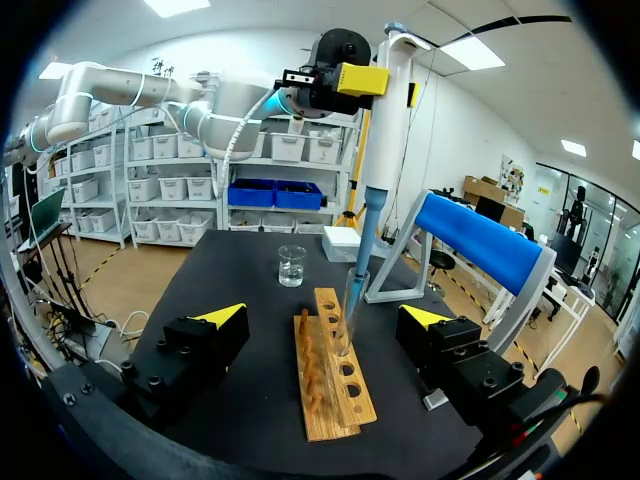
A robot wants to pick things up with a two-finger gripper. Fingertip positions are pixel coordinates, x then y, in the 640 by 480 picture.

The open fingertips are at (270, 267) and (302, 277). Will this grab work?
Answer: No

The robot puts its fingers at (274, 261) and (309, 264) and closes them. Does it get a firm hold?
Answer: Yes

